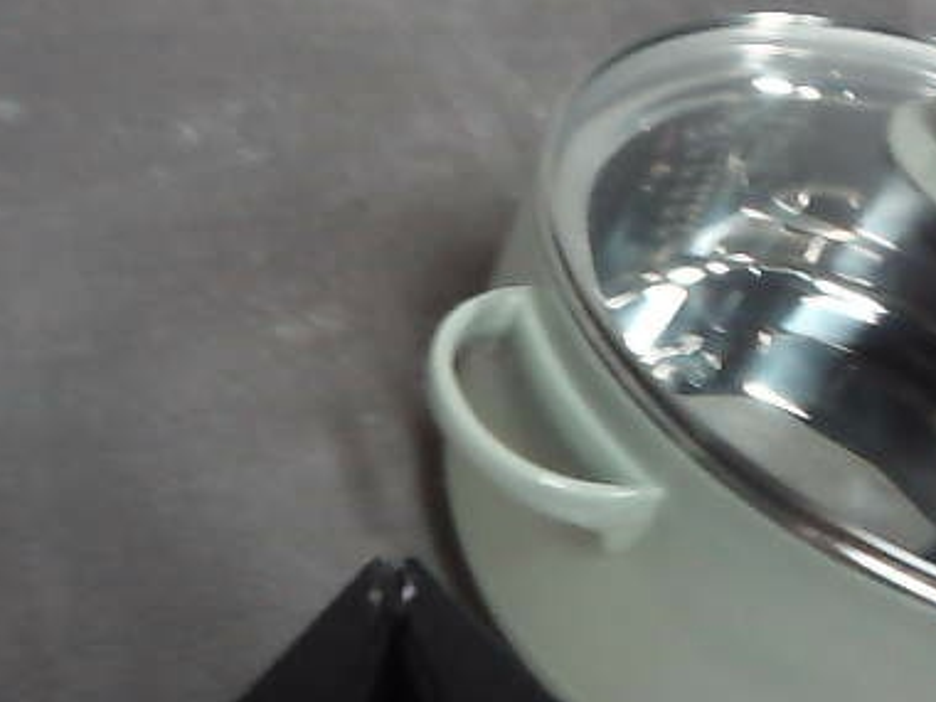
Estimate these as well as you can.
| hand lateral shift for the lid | Right: 16.5 centimetres |
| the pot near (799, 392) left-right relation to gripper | Right |
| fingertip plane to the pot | 28.5 centimetres |
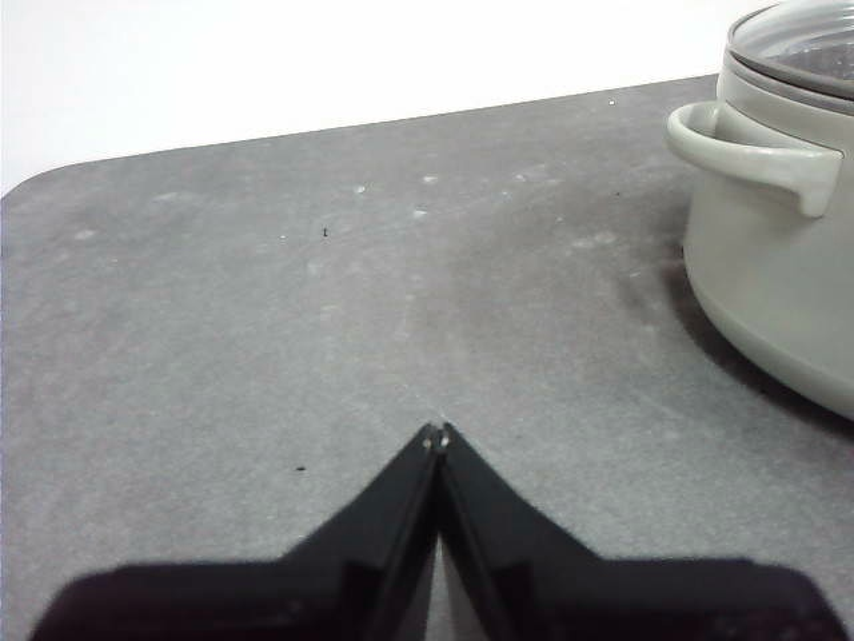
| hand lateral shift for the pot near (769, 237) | Right: 13.2 centimetres |
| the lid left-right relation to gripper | Right |
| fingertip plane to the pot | 12.4 centimetres |
